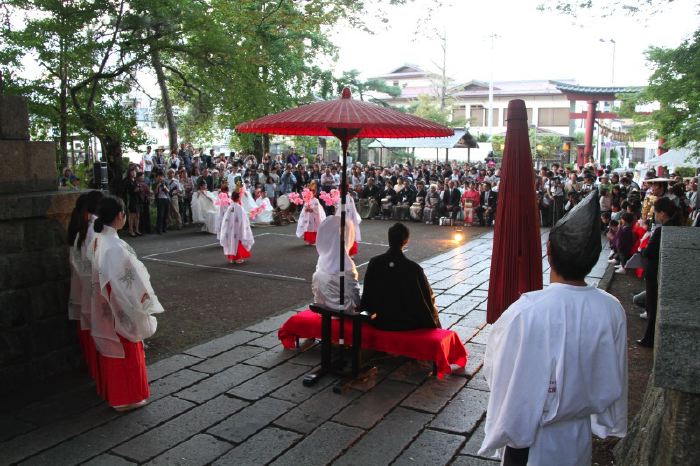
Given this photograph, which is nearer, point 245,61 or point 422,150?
point 245,61

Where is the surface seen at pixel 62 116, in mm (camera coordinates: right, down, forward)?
(-6288, -2548, 11930)

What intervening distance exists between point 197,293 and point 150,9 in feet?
23.4

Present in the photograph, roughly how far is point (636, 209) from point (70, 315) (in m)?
10.4

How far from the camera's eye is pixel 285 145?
124 feet

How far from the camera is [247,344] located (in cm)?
604

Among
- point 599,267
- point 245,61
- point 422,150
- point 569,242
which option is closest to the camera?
point 569,242

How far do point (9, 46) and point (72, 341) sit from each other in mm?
8101

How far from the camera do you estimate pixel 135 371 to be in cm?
446

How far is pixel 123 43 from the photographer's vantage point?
12.4 m

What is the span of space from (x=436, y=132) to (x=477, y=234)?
417 inches

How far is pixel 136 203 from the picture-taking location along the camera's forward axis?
1413 cm

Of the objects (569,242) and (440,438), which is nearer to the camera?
(569,242)

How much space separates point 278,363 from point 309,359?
0.33 meters

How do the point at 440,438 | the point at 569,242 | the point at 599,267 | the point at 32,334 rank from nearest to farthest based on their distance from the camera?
the point at 569,242 → the point at 440,438 → the point at 32,334 → the point at 599,267

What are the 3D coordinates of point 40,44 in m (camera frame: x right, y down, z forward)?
(-6.13, -3.74, 10.81)

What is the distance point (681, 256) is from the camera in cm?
245

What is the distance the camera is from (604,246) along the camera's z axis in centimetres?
1330

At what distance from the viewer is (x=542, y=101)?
39.9 m

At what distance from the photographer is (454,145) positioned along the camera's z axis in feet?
77.3

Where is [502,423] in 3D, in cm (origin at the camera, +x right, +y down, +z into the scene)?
(60, 75, 216)

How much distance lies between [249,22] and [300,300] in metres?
11.1

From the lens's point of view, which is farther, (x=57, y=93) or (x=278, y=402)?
(x=57, y=93)
